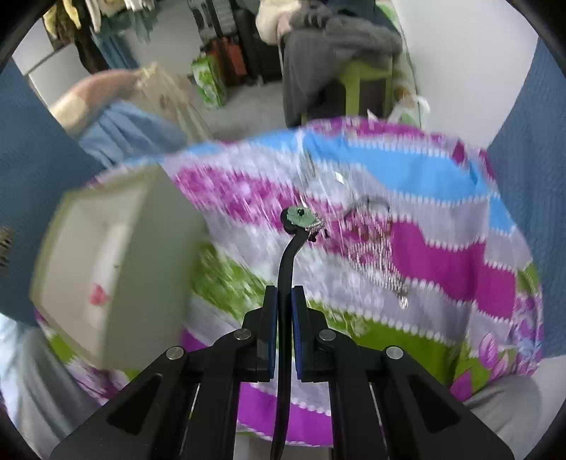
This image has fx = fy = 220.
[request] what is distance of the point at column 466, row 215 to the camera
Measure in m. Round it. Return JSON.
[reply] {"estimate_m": 0.18}
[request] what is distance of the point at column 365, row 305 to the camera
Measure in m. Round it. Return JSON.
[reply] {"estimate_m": 0.19}
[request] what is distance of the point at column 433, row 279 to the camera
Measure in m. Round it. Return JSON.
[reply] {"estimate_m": 0.17}
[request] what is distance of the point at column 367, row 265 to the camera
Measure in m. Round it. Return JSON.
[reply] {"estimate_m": 0.21}
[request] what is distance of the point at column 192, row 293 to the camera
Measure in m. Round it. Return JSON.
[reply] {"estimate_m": 0.21}
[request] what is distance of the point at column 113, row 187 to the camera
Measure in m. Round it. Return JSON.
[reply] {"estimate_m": 0.18}
